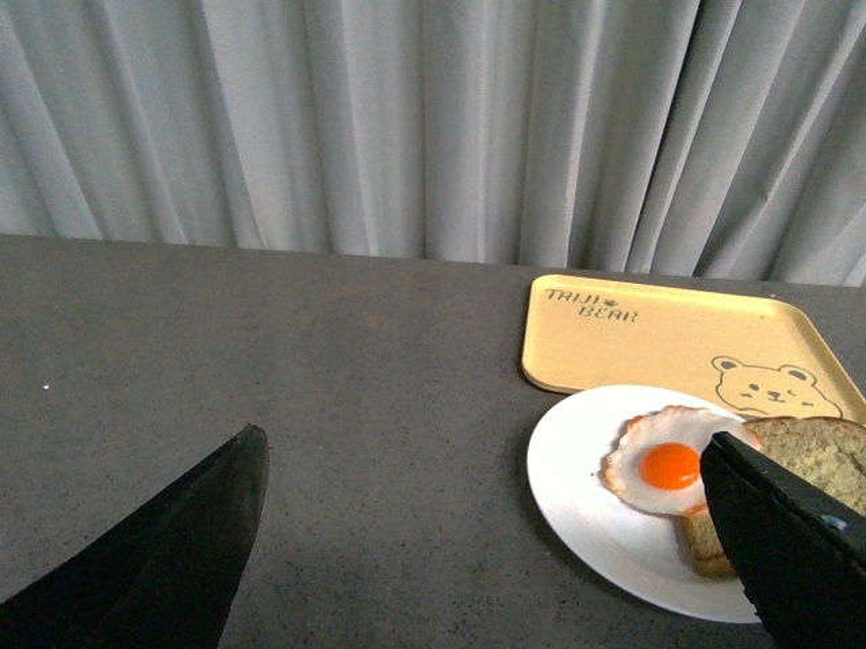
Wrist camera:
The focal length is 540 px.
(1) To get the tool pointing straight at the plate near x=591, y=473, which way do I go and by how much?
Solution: The move is 11.3 cm to the right and 23.0 cm down.
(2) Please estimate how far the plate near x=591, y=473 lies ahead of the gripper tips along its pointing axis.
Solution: 22.4 cm forward.
